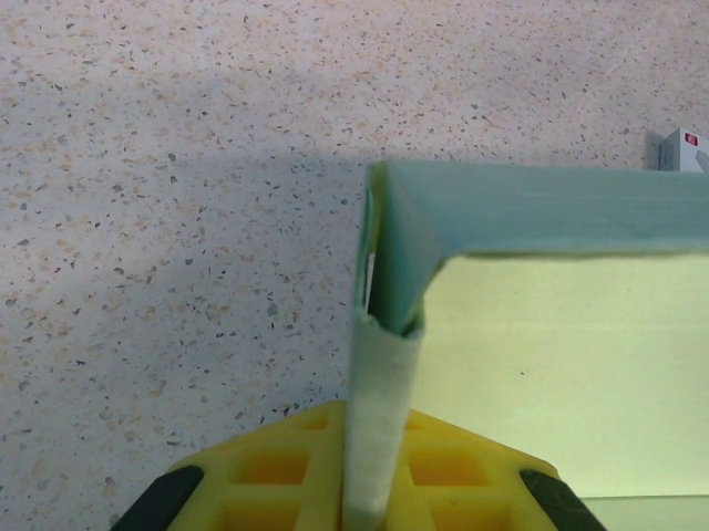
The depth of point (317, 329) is 17.5 centimetres.
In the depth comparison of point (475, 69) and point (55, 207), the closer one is point (55, 207).
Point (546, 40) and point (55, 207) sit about 31.6 centimetres from each other.
